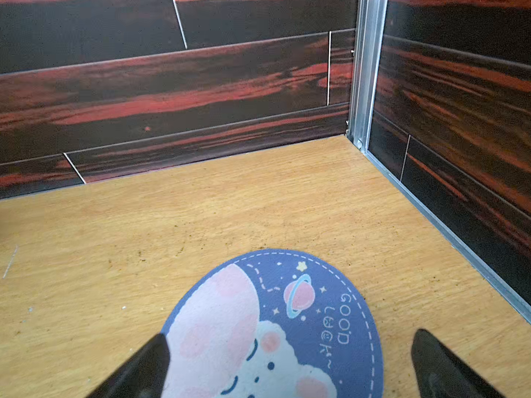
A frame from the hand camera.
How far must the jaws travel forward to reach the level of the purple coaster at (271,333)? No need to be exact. Roughly 3 in ahead of the tips.
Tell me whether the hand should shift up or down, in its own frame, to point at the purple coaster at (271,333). Go down.
